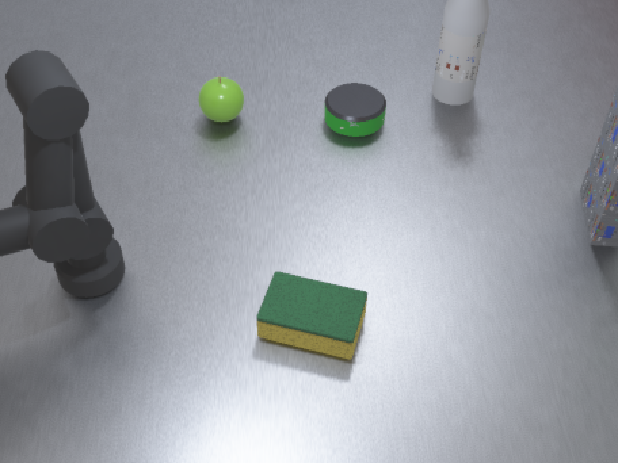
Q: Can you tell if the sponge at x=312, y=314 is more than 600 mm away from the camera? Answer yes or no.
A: Yes
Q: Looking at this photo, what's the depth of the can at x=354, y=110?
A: Approximately 1111 mm
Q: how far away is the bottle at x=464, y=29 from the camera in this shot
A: Approximately 1085 mm
